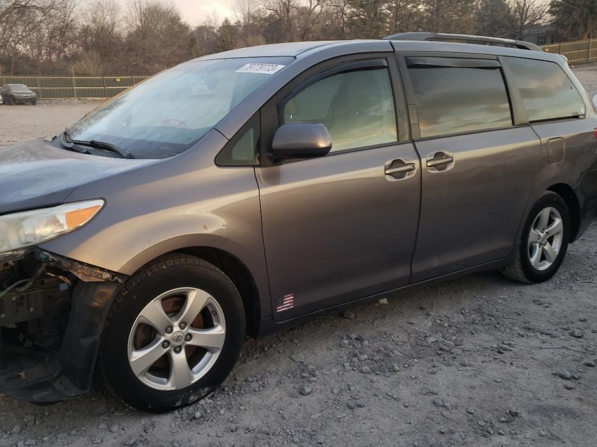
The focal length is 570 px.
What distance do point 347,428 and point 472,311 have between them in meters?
1.82

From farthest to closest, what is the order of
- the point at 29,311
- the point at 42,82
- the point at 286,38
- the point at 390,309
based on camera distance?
the point at 286,38, the point at 42,82, the point at 390,309, the point at 29,311

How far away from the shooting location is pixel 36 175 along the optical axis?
9.07 ft

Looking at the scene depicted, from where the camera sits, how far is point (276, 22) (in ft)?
201

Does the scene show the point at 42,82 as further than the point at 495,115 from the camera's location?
Yes

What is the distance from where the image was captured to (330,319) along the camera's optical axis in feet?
13.2

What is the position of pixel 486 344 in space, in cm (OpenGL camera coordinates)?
(121, -78, -373)

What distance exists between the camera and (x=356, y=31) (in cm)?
5485

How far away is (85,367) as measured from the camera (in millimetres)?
2520

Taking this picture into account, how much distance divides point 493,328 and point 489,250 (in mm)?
607

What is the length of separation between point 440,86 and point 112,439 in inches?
116

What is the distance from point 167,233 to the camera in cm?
266

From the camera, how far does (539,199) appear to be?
455cm

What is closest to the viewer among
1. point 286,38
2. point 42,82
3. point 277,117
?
point 277,117

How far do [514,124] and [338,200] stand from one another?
1.85m

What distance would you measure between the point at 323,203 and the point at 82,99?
43.8 m

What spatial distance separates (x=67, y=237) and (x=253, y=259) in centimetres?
95

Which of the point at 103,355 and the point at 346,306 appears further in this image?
the point at 346,306

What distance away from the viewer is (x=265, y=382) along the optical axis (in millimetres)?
3196

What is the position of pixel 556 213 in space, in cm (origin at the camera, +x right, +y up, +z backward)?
(212, 9, -477)

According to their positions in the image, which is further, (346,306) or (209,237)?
(346,306)

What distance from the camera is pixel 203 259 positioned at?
2952 millimetres

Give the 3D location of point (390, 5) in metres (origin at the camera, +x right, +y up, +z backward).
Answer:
(8.74, 20.95, -54.87)
